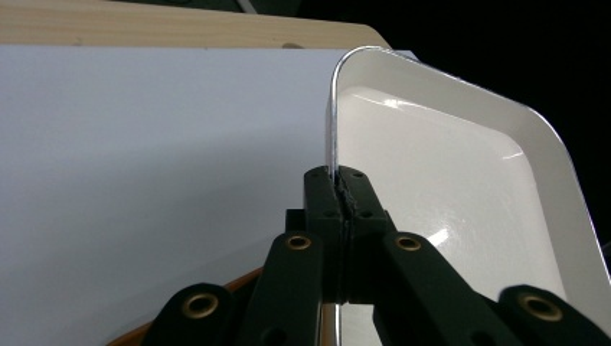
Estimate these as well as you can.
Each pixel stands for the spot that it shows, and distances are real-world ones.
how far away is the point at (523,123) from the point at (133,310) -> Approx. 252 mm
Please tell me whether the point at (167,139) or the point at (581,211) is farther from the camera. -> The point at (167,139)
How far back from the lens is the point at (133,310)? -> Approx. 182 mm
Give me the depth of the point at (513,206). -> Approx. 169 mm
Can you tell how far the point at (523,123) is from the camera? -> Approx. 179 mm
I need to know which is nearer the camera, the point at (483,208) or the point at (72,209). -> The point at (483,208)
